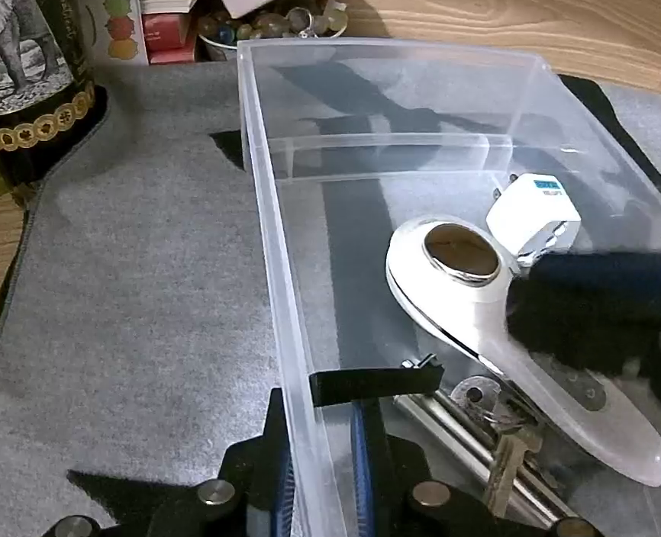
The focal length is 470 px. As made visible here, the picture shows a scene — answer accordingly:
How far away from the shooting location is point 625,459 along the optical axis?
0.470 ft

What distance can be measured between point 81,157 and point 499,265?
21.0cm

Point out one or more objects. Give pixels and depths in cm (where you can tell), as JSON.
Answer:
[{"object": "metal bar", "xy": [444, 426], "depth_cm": 15.7}, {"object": "wine bottle", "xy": [9, 21], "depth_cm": 15.2}, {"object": "white plug adapter", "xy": [536, 208], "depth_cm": 19.9}, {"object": "grey mat", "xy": [139, 311], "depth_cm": 19.1}, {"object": "clear plastic bin", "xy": [284, 265]}]

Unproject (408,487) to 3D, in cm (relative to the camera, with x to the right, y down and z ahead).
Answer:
(1.4, 4.0, 7.9)

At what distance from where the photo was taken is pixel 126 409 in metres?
0.16

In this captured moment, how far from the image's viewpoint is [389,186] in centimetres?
25.4

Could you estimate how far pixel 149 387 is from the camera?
0.17 m

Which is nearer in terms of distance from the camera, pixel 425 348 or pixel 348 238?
pixel 425 348

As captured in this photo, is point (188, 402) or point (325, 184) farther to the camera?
point (325, 184)

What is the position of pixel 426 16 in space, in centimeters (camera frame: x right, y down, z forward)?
(8.5, -22.6, 37.1)

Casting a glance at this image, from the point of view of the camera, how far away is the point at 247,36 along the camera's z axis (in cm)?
28.4

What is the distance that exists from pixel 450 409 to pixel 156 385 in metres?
0.11

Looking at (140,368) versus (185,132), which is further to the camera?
(185,132)

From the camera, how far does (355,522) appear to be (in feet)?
0.47

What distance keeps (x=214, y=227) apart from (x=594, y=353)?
0.575 ft

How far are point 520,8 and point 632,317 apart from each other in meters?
0.39

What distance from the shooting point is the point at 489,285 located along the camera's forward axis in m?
0.17

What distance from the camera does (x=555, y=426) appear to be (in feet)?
0.53
